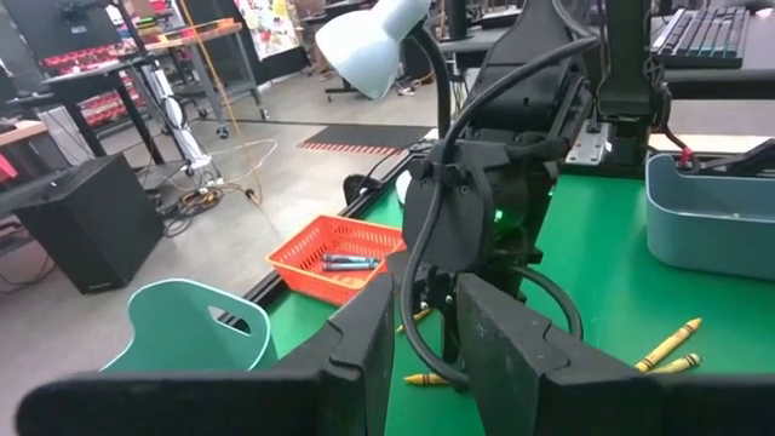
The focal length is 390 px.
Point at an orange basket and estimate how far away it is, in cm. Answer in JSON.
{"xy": [334, 235], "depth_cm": 55.6}
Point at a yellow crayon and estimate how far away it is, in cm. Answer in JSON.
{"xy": [649, 361], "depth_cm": 33.7}
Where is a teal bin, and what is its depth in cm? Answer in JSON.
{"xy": [184, 340], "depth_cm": 39.0}
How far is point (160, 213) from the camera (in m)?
2.700
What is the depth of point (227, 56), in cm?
410.5
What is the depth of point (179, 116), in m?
3.137
